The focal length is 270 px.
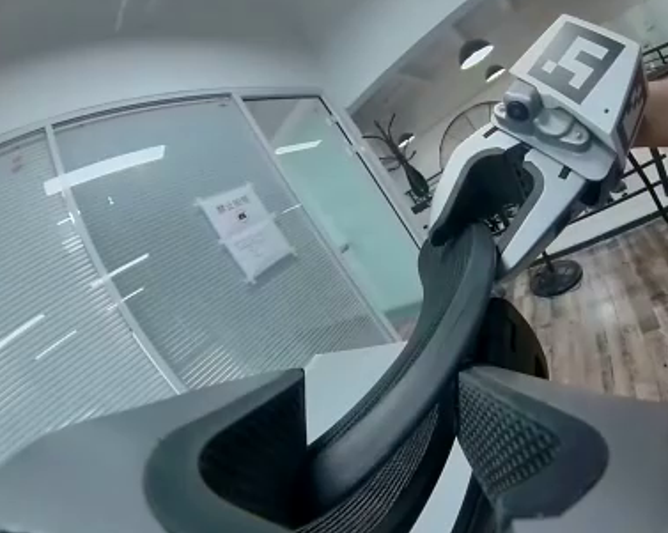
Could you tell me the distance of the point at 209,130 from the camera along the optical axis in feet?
4.634

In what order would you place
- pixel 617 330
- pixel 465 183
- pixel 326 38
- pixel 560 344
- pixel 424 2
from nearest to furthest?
1. pixel 465 183
2. pixel 617 330
3. pixel 560 344
4. pixel 424 2
5. pixel 326 38

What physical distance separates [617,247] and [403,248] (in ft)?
5.710

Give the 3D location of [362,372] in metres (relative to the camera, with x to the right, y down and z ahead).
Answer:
(0.094, 0.387, 0.940)

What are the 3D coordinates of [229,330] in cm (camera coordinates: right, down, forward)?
(-47.9, 29.3, 121.0)

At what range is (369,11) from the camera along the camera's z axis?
1664mm

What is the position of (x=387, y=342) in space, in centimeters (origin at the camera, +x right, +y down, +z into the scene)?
(35.2, 52.9, 178.1)

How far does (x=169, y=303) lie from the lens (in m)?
1.084

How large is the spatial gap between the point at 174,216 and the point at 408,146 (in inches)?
101.72

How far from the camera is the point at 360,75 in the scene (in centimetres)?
201.2

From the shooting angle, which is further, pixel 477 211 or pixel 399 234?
pixel 399 234

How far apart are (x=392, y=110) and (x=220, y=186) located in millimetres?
2284

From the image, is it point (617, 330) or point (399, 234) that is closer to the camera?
point (617, 330)

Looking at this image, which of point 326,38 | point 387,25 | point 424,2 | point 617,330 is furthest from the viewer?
point 326,38

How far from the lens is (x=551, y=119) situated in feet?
0.423

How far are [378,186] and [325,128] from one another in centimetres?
70.8

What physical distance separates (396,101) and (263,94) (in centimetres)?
163.5

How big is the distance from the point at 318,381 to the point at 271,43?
263.6cm

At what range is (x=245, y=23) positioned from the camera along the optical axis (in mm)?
1770

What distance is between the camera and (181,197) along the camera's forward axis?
123.2cm

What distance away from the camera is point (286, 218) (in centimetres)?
158.6

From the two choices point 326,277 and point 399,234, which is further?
point 399,234

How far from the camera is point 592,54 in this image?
0.091m
